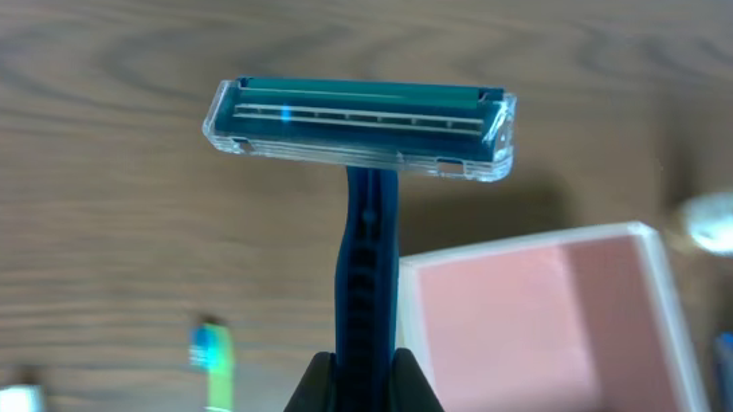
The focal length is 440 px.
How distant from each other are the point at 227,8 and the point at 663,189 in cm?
45.2

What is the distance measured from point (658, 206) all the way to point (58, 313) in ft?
1.74

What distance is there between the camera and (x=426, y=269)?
1.189 feet

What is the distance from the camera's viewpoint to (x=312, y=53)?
15.06 inches

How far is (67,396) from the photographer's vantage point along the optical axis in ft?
0.91

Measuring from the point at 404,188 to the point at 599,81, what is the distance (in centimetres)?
25.1

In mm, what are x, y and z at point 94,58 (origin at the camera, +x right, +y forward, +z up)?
(-213, 334, 116)

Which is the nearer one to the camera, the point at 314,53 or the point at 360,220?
the point at 360,220

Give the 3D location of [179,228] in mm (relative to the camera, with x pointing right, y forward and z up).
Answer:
(-141, 321, -17)

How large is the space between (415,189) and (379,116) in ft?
1.01

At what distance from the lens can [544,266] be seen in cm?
39.0

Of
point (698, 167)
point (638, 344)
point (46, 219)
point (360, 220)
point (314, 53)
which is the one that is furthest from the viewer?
point (698, 167)

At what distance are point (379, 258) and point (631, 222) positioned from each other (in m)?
0.43

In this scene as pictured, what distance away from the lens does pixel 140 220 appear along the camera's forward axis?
1.034 ft

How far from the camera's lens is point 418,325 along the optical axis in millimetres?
348

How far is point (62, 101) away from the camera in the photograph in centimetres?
32.1

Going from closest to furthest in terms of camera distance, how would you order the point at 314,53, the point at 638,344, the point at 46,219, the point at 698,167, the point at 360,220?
the point at 360,220, the point at 46,219, the point at 638,344, the point at 314,53, the point at 698,167

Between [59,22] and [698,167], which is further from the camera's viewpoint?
[698,167]

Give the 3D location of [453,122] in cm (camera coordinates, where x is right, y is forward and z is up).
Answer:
(1.4, 7.1, 1.3)

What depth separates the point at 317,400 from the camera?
0.07 metres

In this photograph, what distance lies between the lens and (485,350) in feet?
1.17

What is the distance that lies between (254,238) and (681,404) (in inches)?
12.57
